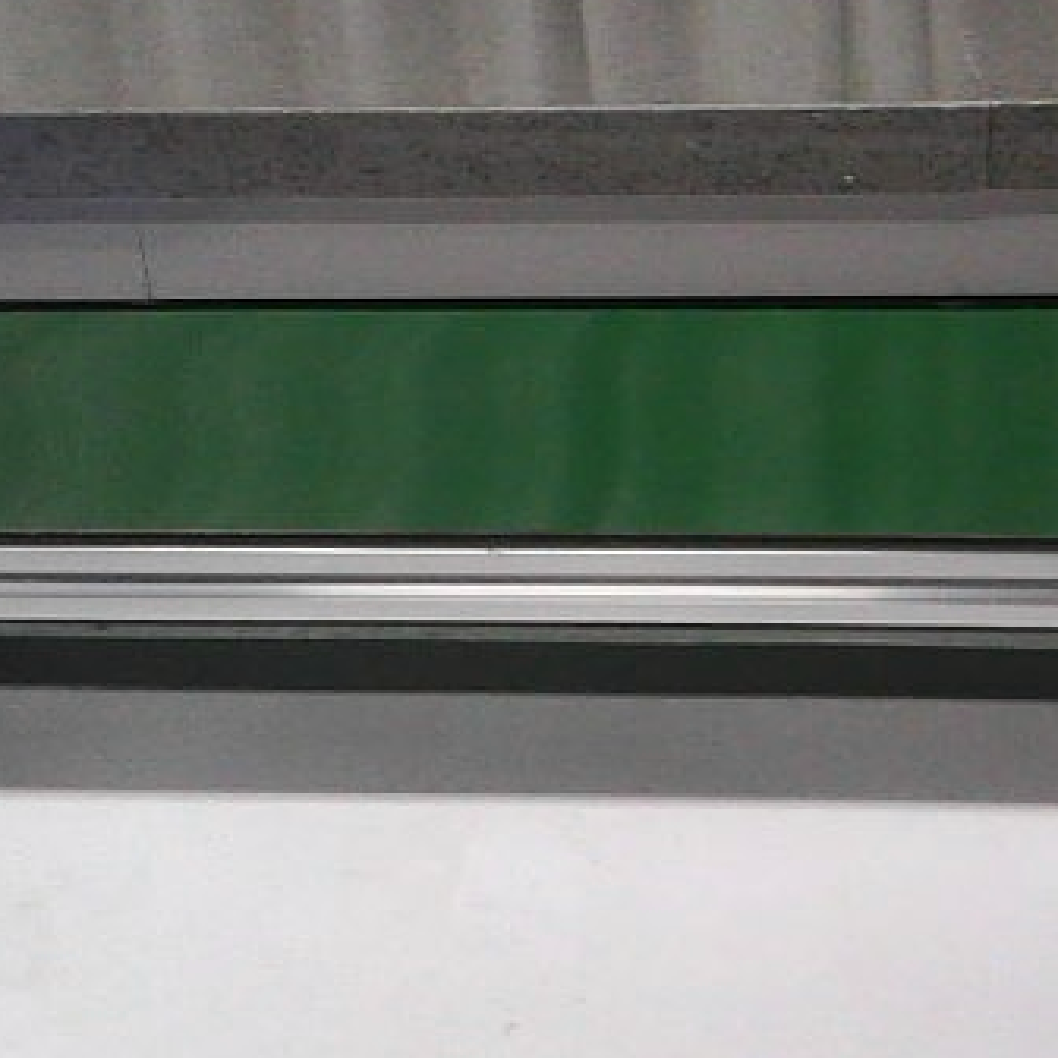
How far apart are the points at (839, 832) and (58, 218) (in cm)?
50.8
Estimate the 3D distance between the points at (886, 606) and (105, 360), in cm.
25.2
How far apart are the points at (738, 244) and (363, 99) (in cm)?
17.2
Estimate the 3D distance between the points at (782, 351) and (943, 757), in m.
0.134
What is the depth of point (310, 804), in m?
0.379
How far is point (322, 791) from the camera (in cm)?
38.3
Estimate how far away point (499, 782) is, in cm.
38.4
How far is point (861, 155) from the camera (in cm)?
64.9
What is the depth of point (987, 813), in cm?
37.1
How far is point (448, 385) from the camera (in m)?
0.442
